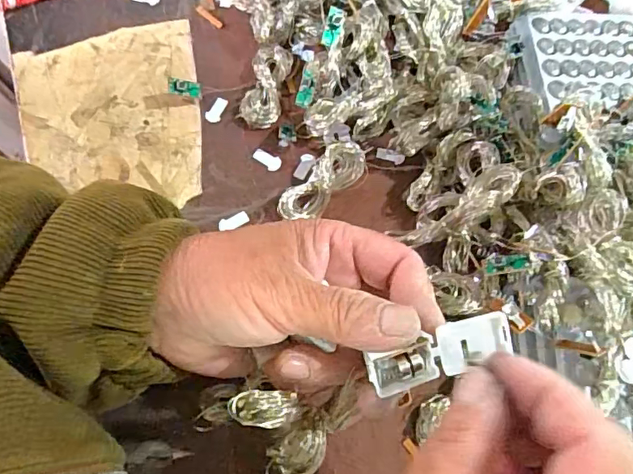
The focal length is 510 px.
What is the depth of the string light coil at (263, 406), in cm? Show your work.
Edge pixels: (227, 407), (298, 410)
True size ≈ 2.8 cm
Apparent size = √((298 - 227)² + (410 - 407)²) = 71 px
Depth = focal length · true size / apparent size = 510 · 2.8 / 71 = 20.1 cm
